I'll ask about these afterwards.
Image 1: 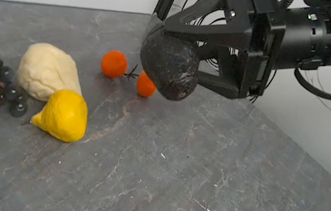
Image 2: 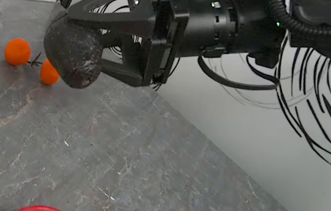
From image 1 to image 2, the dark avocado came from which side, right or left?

right

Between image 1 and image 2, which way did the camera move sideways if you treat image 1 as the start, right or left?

right

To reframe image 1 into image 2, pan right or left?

right

